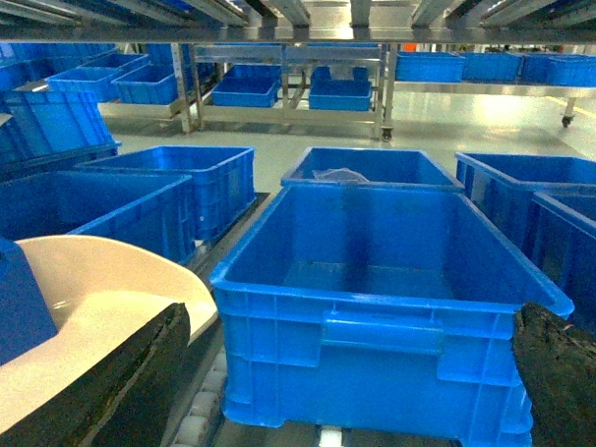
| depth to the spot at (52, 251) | 33.6 centimeters. |
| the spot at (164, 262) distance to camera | 32.9 centimeters. |
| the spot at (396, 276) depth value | 73.4 centimeters. |
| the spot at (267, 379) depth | 38.1 centimeters. |
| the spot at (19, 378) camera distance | 26.8 centimeters. |
